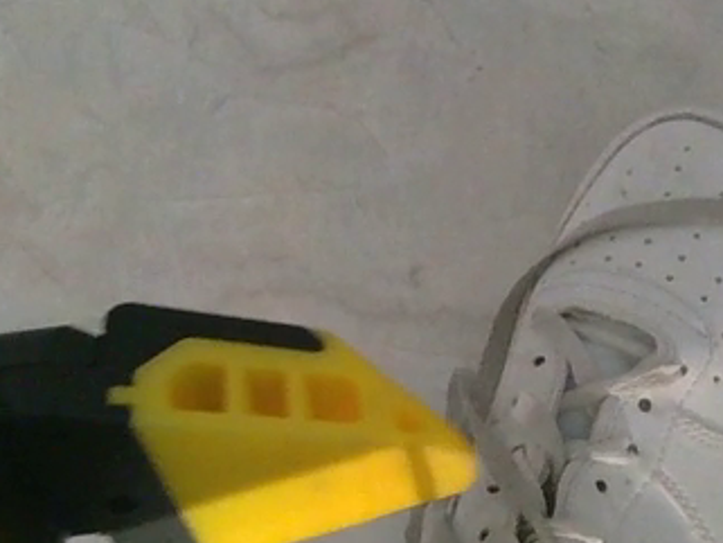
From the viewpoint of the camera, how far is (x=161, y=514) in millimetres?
167

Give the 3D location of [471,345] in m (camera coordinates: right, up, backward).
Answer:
(0.043, -0.029, -0.339)

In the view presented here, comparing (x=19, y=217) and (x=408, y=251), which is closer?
(x=408, y=251)

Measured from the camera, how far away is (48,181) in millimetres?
482

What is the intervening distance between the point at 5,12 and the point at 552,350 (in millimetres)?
421

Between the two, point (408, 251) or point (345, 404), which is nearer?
point (345, 404)

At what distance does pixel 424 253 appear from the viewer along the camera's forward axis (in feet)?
1.175

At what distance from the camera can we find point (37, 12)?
1.695ft

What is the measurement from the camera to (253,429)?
15.1cm

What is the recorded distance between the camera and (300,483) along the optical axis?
163mm

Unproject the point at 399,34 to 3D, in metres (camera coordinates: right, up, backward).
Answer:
(0.017, 0.102, -0.387)

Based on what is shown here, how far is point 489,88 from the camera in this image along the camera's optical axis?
35.9cm

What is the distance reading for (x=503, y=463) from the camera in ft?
0.771

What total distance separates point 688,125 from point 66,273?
320 mm

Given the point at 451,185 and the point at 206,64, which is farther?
the point at 206,64

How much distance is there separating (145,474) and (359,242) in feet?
0.741

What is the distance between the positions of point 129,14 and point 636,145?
0.307m

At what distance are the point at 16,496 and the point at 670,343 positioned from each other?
16.6 centimetres

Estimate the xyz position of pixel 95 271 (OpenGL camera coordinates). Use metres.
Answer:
(-0.130, 0.000, -0.451)

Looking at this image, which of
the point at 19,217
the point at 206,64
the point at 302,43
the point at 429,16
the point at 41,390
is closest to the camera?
the point at 41,390

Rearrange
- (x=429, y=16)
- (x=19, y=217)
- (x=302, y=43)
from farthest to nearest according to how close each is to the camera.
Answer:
(x=19, y=217), (x=302, y=43), (x=429, y=16)

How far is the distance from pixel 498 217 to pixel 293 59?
133 millimetres

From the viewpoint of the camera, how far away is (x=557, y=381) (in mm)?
239
